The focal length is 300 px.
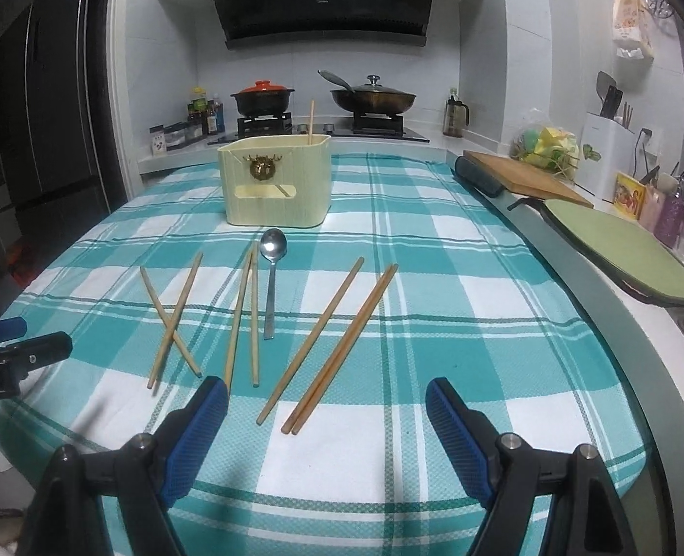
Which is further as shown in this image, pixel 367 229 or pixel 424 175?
pixel 424 175

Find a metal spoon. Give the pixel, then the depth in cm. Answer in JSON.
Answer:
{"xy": [271, 281], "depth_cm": 32.3}

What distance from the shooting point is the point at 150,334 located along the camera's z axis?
0.805ft

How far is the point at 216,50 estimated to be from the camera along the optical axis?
1.037 meters

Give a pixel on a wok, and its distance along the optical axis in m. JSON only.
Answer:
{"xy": [371, 96], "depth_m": 0.877}

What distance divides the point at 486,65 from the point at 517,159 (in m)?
0.414

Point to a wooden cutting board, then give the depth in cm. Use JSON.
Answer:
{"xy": [525, 179], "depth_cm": 48.4}

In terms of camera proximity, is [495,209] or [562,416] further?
[495,209]

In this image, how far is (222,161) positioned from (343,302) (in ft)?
0.917

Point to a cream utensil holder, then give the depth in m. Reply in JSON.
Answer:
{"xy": [276, 184], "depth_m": 0.403}

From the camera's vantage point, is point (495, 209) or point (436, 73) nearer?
point (495, 209)

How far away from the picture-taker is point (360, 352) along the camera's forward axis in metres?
0.243

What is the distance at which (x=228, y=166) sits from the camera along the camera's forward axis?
0.394 metres

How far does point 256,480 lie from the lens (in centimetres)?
14.5

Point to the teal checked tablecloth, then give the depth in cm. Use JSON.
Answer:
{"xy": [452, 301], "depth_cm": 30.0}

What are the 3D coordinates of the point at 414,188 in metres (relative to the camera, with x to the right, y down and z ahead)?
(0.157, -0.195, 0.615)

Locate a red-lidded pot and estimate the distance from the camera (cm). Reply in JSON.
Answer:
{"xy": [261, 99], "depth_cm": 92.8}

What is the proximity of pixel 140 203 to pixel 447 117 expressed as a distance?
1238mm

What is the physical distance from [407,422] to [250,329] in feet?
0.519

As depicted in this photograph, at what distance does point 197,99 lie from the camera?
1126mm

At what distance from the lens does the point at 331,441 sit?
17.4 cm

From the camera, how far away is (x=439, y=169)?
2.627 feet

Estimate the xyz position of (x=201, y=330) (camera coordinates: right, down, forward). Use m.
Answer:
(-0.131, 0.048, 0.255)
